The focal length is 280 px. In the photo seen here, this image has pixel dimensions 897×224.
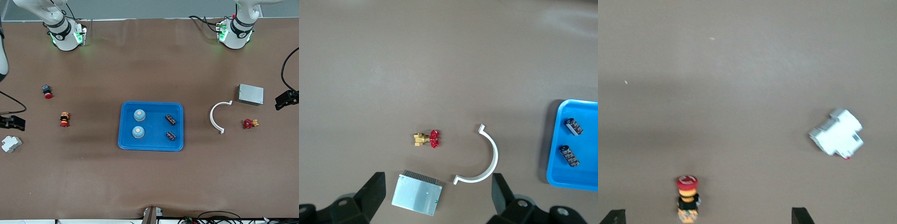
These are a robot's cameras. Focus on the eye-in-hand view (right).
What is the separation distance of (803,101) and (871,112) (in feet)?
0.432

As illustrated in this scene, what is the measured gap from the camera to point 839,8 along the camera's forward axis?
506 millimetres

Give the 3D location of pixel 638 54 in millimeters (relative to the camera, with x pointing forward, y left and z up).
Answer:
(469, 186, 98)

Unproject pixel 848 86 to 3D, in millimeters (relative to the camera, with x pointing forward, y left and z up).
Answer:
(527, -185, 48)

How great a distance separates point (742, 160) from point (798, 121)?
0.124 meters

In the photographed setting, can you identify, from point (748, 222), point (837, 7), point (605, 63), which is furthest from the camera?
point (748, 222)

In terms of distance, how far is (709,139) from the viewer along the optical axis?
0.506 metres

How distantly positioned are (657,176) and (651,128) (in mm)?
91

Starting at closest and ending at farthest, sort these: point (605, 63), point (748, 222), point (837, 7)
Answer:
point (605, 63)
point (837, 7)
point (748, 222)

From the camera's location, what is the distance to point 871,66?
528 millimetres

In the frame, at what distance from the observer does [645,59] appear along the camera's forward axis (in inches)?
18.55

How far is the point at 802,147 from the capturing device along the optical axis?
20.92 inches

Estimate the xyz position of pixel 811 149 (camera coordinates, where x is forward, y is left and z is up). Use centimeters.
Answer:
(53.4, -11.9, -7.1)

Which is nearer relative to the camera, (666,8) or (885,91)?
(666,8)

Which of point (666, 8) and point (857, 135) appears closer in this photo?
point (666, 8)

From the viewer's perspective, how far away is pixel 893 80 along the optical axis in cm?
53.8

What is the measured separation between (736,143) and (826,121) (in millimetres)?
171

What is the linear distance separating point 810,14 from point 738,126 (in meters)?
0.235

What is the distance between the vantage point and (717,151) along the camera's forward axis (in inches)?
20.12

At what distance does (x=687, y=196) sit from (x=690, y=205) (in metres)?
0.020

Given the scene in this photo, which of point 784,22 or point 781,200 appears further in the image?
point 781,200

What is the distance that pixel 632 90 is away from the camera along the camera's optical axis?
475 mm

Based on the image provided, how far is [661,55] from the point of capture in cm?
47.4
